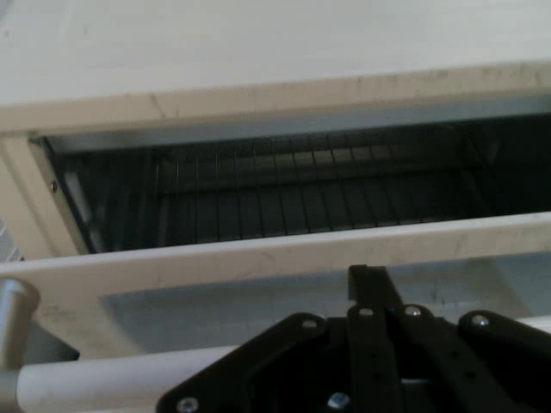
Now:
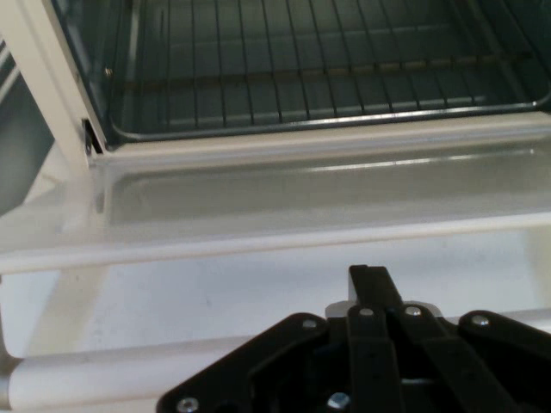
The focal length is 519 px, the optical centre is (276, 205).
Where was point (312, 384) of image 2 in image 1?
moved
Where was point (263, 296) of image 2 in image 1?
out of view
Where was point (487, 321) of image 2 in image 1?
on the gripper
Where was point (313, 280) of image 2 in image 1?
out of view
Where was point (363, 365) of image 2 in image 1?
on the gripper
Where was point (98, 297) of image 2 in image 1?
out of view
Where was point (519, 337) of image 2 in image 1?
on the gripper
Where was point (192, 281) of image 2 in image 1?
out of view
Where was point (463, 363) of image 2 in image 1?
on the gripper
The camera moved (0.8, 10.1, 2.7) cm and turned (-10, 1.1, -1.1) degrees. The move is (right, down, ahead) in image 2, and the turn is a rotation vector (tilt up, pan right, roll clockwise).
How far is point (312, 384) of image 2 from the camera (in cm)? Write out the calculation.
Same point in image 1: it moved, so can't triangulate
Depth ≈ 13.1 cm
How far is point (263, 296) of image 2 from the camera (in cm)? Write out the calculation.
Same point in image 1: out of view, so can't triangulate
Depth ≈ 39.5 cm
